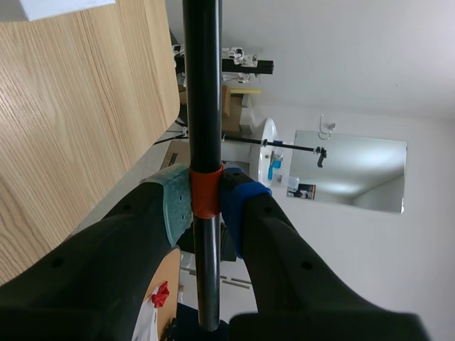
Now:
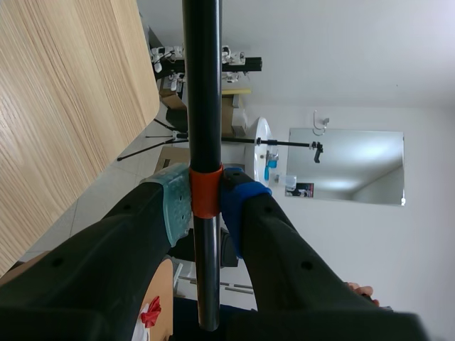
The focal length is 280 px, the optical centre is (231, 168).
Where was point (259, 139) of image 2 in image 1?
[265, 141]
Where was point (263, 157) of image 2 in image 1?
[268, 157]
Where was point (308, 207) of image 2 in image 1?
[309, 209]
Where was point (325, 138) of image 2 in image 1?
[330, 143]
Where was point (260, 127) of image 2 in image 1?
[267, 128]
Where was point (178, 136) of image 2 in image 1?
[187, 132]
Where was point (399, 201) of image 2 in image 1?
[399, 208]
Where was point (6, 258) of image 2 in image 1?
[56, 237]
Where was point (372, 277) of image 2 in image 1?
[366, 280]
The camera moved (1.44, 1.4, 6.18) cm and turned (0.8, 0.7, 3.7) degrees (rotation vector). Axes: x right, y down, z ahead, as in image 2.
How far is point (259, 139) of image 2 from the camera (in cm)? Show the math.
In image 1: (265, 141)
Lens distortion: small
Without the rotation = (265, 141) rotated by (-0.8, -0.7, -3.7) degrees = (260, 143)
Shift in y = 143 - 139 = 4 px, too small to triangulate
Depth: about 143.0 cm
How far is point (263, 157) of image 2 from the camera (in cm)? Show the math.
In image 1: (268, 157)
Lens distortion: small
Without the rotation = (268, 157) rotated by (-0.8, -0.7, -3.7) degrees = (264, 159)
Shift in y = 159 - 157 = 2 px, too small to triangulate
Depth: about 222.9 cm
